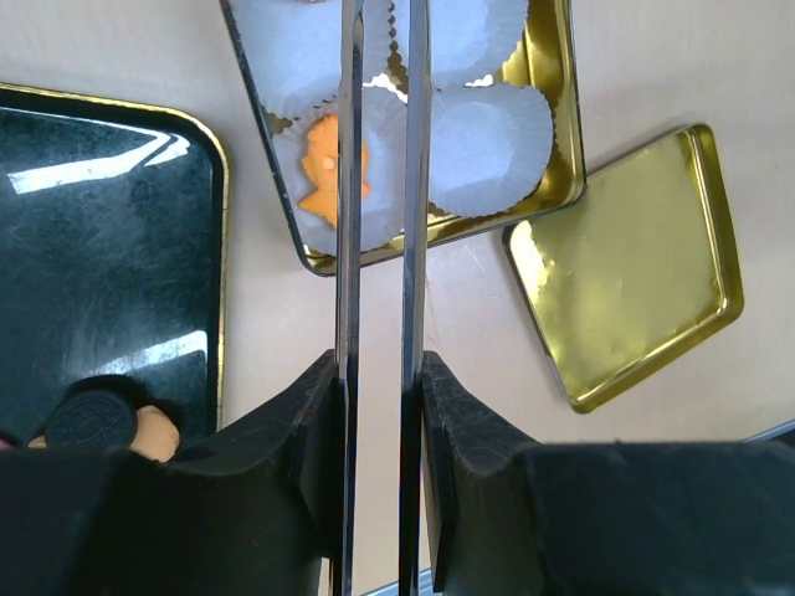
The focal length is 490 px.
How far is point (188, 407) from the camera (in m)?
0.310
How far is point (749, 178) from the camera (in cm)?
38.0
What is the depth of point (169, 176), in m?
0.266
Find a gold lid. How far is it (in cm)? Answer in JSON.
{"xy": [627, 273], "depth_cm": 37.5}
